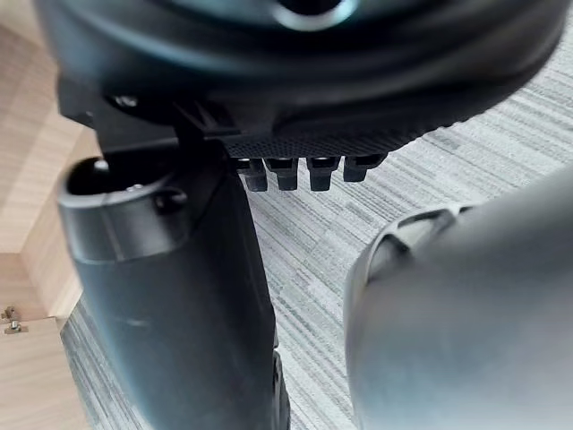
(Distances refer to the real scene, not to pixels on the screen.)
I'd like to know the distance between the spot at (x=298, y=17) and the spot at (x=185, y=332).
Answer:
Approximately 58 mm.
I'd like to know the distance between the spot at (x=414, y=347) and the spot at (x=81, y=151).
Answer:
Approximately 1179 mm.
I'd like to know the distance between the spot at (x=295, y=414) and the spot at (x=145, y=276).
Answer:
Approximately 730 mm.
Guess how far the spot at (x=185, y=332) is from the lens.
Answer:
Approximately 52 mm.
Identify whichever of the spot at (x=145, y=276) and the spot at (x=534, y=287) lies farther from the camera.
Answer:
The spot at (x=534, y=287).
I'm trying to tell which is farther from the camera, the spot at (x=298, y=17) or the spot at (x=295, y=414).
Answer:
The spot at (x=295, y=414).
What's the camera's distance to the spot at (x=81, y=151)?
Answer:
Approximately 942 mm.
